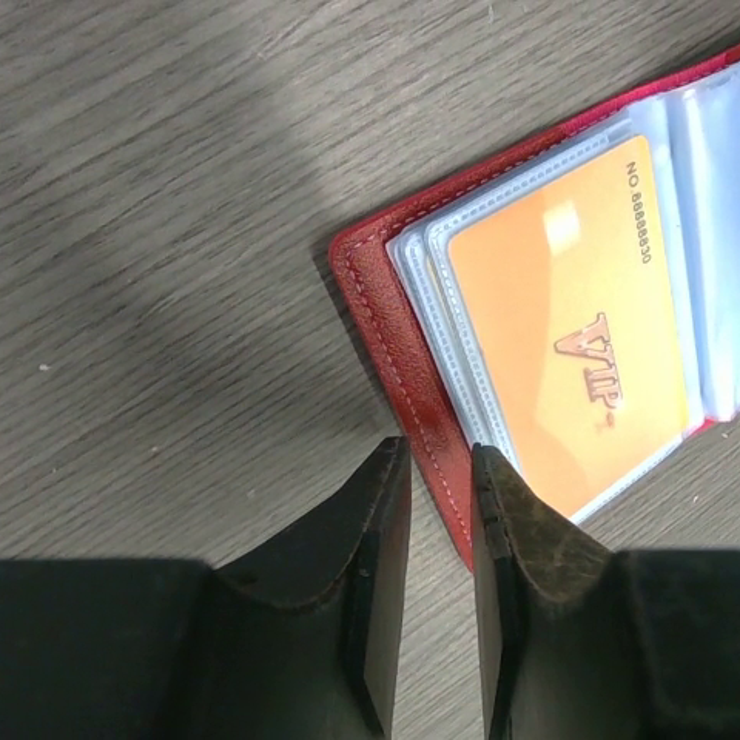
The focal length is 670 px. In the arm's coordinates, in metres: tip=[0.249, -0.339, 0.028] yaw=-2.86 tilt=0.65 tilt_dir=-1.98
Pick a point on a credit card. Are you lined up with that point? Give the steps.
Credit card: pixel (574, 347)
Going straight down, the gripper lands at: (424, 443)
Gap right in the picture: about 0.034 m
Gap up in the picture: about 0.020 m
Picture right, in the arm's axes = (cos(yaw), sin(yaw)) = (cos(-2.86), sin(-2.86)) = (-0.961, -0.278)
Picture up, in the arm's axes = (-sin(yaw), cos(yaw)) = (0.278, -0.961)
Move = gap right * picture right + gap up * picture up = 0.034 * (-0.961, -0.278) + 0.020 * (0.278, -0.961) = (-0.027, -0.029) m
Goal = tip + move = (0.249, -0.339) + (-0.027, -0.029) = (0.222, -0.368) m
Distance to move = sqrt((-0.027)^2 + (-0.029)^2) = 0.040 m
Lined up (within 0.02 m)? 0.040 >= 0.02, so no
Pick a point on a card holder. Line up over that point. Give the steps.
Card holder: pixel (389, 332)
Going straight down, the gripper lands at: (424, 443)
Gap right in the picture: about -0.008 m
Gap up in the picture: about 0.027 m
Picture right, in the arm's axes = (cos(yaw), sin(yaw)) = (cos(-2.86), sin(-2.86)) = (-0.961, -0.278)
Picture up, in the arm's axes = (-sin(yaw), cos(yaw)) = (0.278, -0.961)
Move = gap right * picture right + gap up * picture up = -0.008 * (-0.961, -0.278) + 0.027 * (0.278, -0.961) = (0.015, -0.024) m
Goal = tip + move = (0.249, -0.339) + (0.015, -0.024) = (0.264, -0.363) m
Distance to move = sqrt(0.015^2 + (-0.024)^2) = 0.028 m
Lined up already (within 0.02 m)? 0.028 >= 0.02, so no
